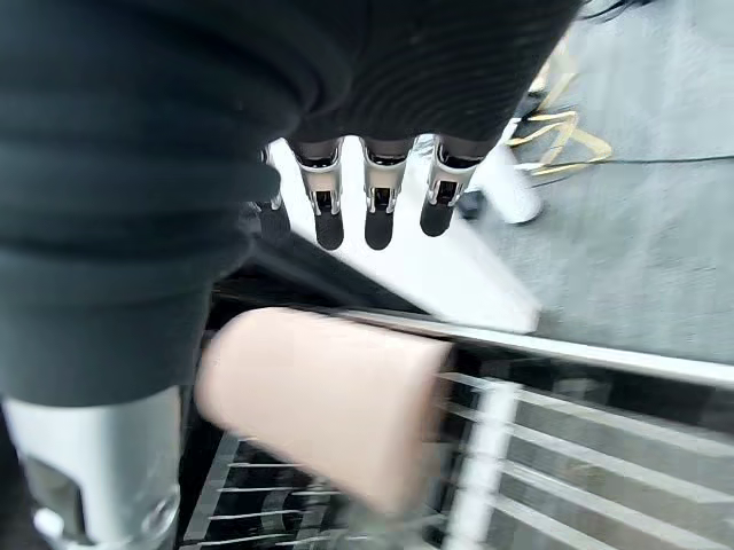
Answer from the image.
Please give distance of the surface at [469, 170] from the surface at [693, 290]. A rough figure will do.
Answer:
Roughly 62 centimeters in a straight line.
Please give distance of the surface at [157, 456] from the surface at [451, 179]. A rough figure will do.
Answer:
Roughly 13 centimeters in a straight line.
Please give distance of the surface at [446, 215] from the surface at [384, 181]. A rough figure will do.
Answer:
Roughly 4 centimeters in a straight line.
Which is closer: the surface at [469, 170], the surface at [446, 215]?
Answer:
The surface at [469, 170] is the nearer one.
